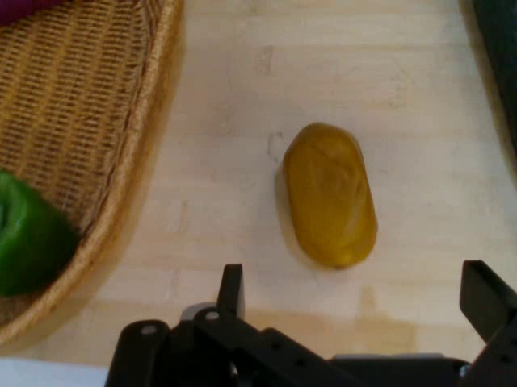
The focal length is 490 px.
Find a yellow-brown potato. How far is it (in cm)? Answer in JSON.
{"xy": [329, 193], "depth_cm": 28.2}
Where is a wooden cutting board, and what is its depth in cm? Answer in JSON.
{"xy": [387, 72], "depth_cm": 35.2}
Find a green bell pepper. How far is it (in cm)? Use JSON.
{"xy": [28, 238], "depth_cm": 27.4}
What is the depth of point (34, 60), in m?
0.382
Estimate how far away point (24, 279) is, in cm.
29.1
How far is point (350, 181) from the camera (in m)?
0.281
